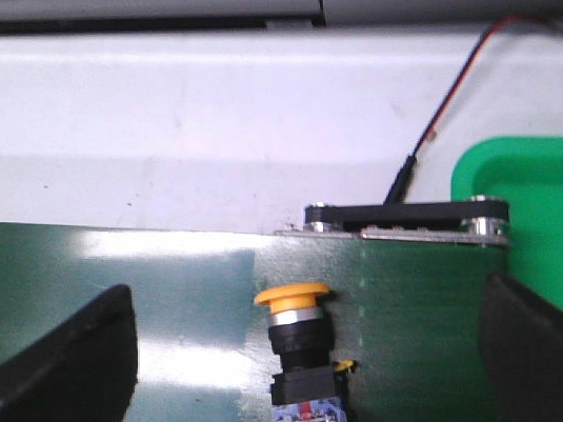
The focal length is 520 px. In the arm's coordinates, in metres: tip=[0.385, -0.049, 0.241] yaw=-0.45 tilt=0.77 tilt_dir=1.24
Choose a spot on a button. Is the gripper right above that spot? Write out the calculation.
Button: pixel (298, 353)
Where the gripper would land: (351, 364)
Offset right in the image ≈ -0.025 m
Offset up in the image ≈ 0.006 m
Image right, in the arm's axes = (cos(yaw), sin(yaw)) = (cos(-0.45), sin(-0.45)) = (0.900, -0.435)
Image up, in the arm's axes = (-sin(yaw), cos(yaw)) = (0.435, 0.900)
Move = offset right · image right + offset up · image up = -0.025 · (0.900, -0.435) + 0.006 · (0.435, 0.900) = (-0.020, 0.016) m
New position = tip + move = (0.385, -0.049) + (-0.020, 0.016) = (0.365, -0.033) m
Distance to move = √((-0.020)² + 0.016²) = 0.026 m
Lined up (within 0.02 m)? 0.026 ≥ 0.02, so no
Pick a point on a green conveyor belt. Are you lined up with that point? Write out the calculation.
Green conveyor belt: pixel (181, 359)
Where the gripper would land: (351, 364)
Offset right in the image ≈ -0.090 m
Offset up in the image ≈ 0.005 m
Image right, in the arm's axes = (cos(yaw), sin(yaw)) = (cos(-0.45), sin(-0.45)) = (0.900, -0.435)
Image up, in the arm's axes = (-sin(yaw), cos(yaw)) = (0.435, 0.900)
Move = offset right · image right + offset up · image up = -0.090 · (0.900, -0.435) + 0.005 · (0.435, 0.900) = (-0.079, 0.044) m
New position = tip + move = (0.385, -0.049) + (-0.079, 0.044) = (0.306, -0.005) m
Distance to move = √((-0.079)² + 0.044²) = 0.090 m
Lined up (within 0.02 m)? 0.090 ≥ 0.02, so no
